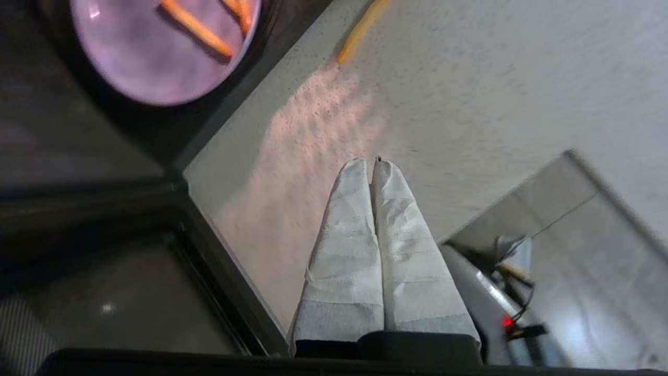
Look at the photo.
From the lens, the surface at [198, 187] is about 42.5 centimetres away.
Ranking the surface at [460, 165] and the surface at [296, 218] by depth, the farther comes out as the surface at [296, 218].
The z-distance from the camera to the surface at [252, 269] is 42.2 centimetres.
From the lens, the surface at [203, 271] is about 35.8 centimetres away.
